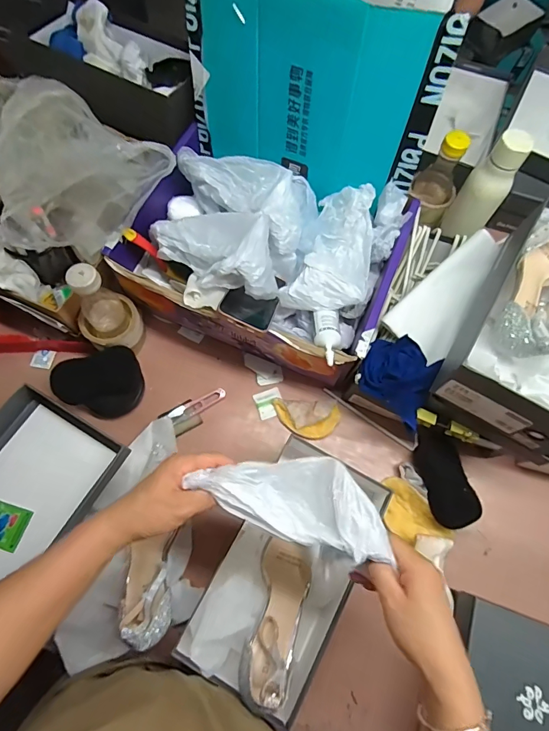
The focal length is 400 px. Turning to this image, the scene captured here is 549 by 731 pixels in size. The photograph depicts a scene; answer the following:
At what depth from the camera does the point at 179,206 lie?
678 mm

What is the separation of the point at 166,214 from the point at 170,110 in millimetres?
157

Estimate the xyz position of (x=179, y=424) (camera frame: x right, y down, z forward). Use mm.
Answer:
(-151, 94, 635)

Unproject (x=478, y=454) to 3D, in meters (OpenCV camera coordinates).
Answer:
(0.315, 0.137, 0.617)

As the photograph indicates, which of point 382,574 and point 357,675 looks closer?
point 382,574

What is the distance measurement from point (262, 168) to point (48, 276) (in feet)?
1.31

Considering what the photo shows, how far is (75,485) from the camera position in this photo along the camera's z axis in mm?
588

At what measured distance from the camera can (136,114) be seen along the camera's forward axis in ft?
2.35

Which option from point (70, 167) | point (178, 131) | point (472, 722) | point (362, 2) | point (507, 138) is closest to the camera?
point (472, 722)

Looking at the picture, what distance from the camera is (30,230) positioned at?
0.57 metres

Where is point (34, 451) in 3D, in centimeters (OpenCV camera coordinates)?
(-33.4, 12.0, 55.6)

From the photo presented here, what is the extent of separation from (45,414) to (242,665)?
0.41m

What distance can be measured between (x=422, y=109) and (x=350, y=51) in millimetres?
117

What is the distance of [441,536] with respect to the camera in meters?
0.58

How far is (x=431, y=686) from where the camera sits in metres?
0.33

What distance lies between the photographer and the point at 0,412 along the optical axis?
518 millimetres

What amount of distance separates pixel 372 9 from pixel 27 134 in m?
0.47

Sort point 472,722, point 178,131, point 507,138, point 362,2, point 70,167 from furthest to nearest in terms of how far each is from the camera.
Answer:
point 178,131, point 507,138, point 70,167, point 362,2, point 472,722

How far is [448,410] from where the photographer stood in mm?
568

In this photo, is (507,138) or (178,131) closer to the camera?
(507,138)

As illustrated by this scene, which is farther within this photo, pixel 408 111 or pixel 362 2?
pixel 408 111

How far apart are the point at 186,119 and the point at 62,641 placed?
2.567ft

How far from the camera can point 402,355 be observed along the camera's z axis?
0.59m
